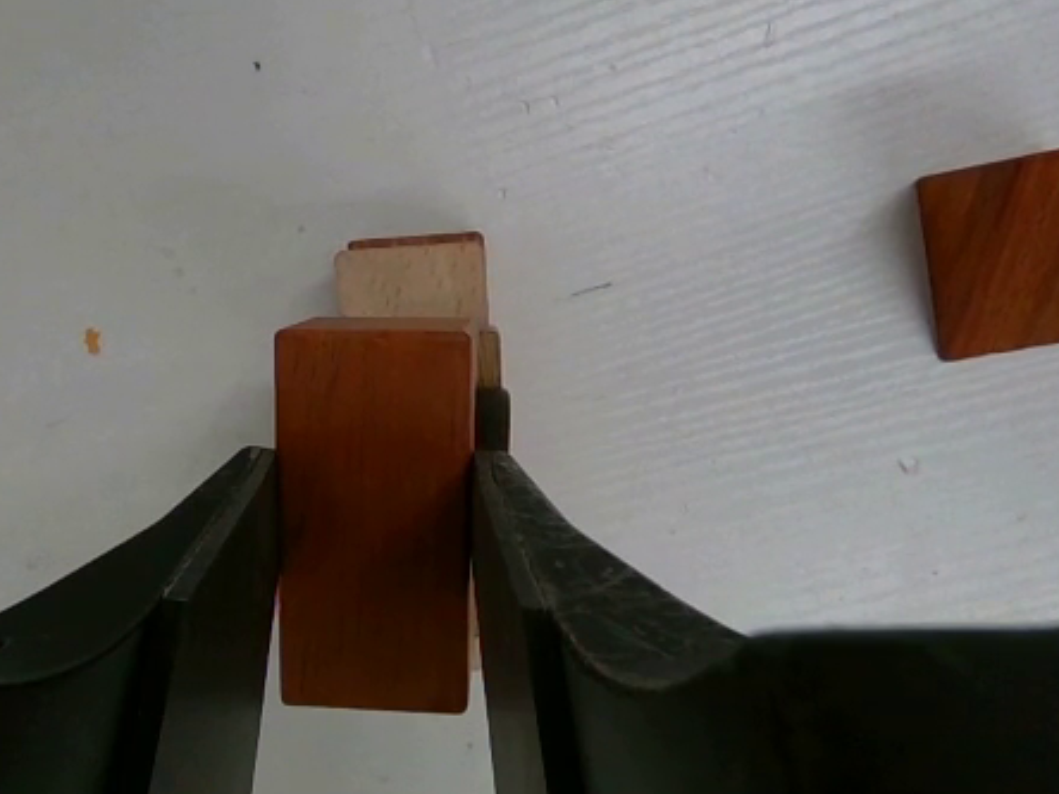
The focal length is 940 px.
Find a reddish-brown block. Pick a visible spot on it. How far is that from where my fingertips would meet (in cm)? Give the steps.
Where the fingertips would meet: pixel (373, 468), depth ≈ 14.9 cm
Reddish-brown block: pixel (375, 509), depth ≈ 14.0 cm
Forward = object depth - fingertip depth = 14.0 - 14.9 = -0.9 cm
Right of the fingertips ≈ 0.1 cm
Down from the fingertips ≈ 0.5 cm
Straight-line distance = √(forward² + right² + down²) = √((-0.9)² + 0.1² + 0.5²) = 1.0 cm
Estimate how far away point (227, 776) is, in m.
0.107
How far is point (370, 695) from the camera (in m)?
0.145
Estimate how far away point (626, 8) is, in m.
0.205
